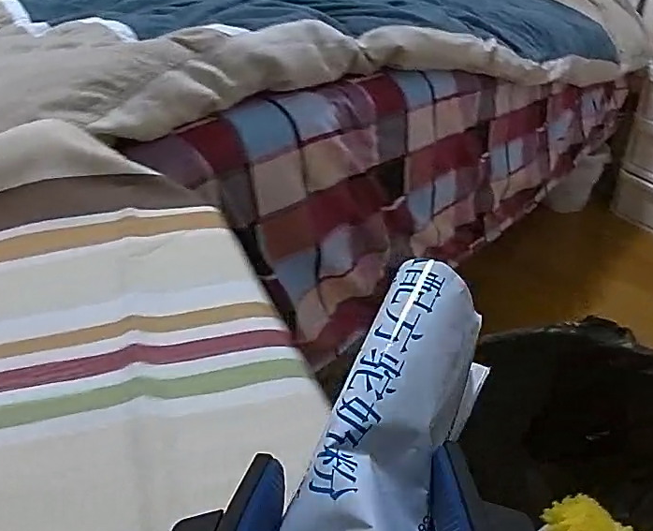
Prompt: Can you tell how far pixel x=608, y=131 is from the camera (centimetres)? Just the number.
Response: 155.7

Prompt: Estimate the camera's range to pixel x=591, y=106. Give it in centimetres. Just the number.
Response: 133.7

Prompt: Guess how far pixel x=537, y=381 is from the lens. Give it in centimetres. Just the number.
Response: 37.3

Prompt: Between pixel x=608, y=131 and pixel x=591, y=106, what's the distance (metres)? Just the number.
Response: 0.275

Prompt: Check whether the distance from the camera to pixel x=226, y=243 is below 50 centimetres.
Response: yes

